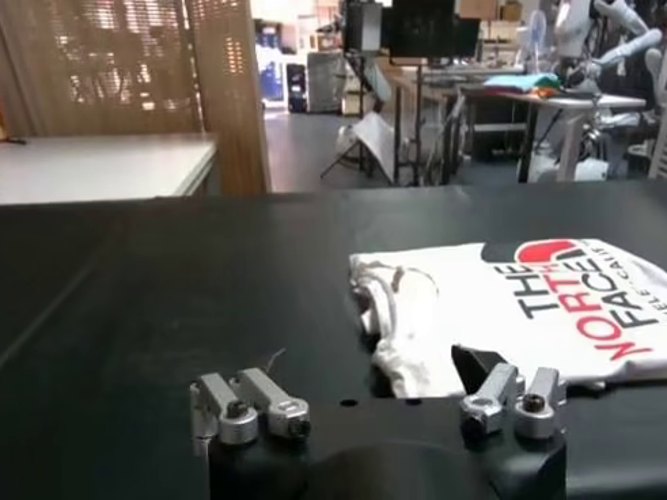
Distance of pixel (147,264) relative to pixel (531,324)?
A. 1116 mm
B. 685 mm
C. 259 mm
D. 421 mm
D.
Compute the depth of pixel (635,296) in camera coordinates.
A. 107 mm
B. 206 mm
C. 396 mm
C.
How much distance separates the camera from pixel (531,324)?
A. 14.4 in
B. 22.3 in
A.
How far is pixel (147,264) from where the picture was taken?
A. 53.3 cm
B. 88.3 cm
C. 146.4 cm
A.
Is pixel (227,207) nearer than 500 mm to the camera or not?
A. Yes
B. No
B.
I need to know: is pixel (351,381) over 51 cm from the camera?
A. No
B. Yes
A.
